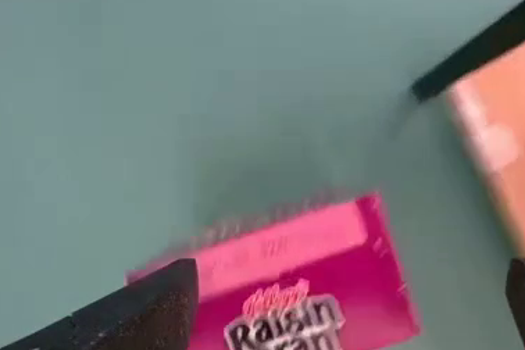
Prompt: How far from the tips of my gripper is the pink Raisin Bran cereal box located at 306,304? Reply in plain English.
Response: The pink Raisin Bran cereal box located at 306,304 is 0.7 inches away.

